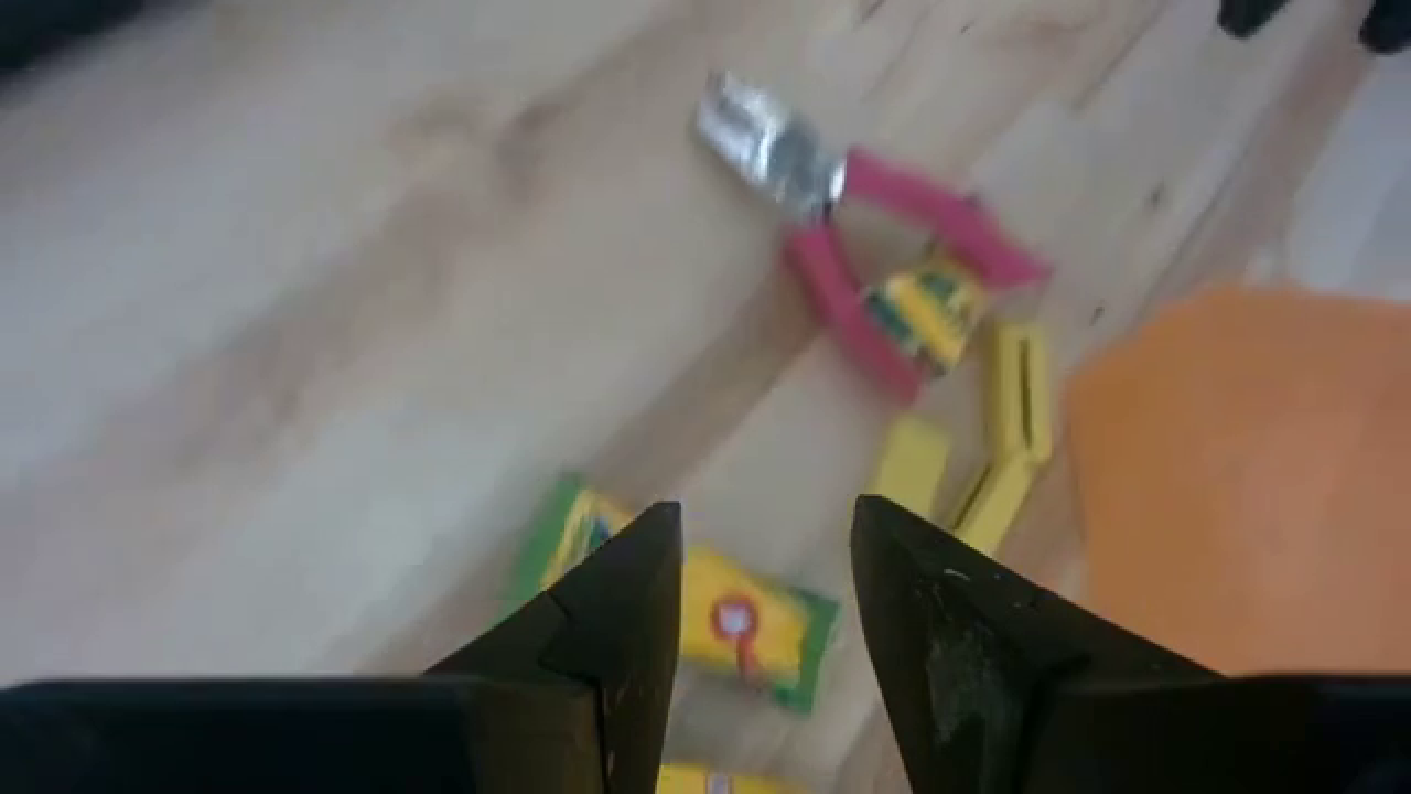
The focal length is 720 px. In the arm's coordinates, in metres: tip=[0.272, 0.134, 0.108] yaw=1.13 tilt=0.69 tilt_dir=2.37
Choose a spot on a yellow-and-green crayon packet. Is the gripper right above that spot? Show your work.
Yellow-and-green crayon packet: pixel (580, 517)
Spot straight below the gripper: (643, 579)
Gap right in the picture ≈ -0.021 m
Gap up in the picture ≈ 0.017 m
Picture right, in the arm's axes = (cos(yaw), sin(yaw)) = (cos(1.13), sin(1.13)) = (0.427, 0.904)
Picture up, in the arm's axes = (-sin(yaw), cos(yaw)) = (-0.904, 0.427)
Move = gap right × picture right + gap up × picture up = -0.021 × (0.427, 0.904) + 0.017 × (-0.904, 0.427) = (-0.024, -0.012) m
Target = tip + move = (0.272, 0.134) + (-0.024, -0.012) = (0.248, 0.122) m
Length of the move = √((-0.024)² + (-0.012)²) = 0.027 m
Lined up (within 0.02 m)? 0.027 ≥ 0.02, so no
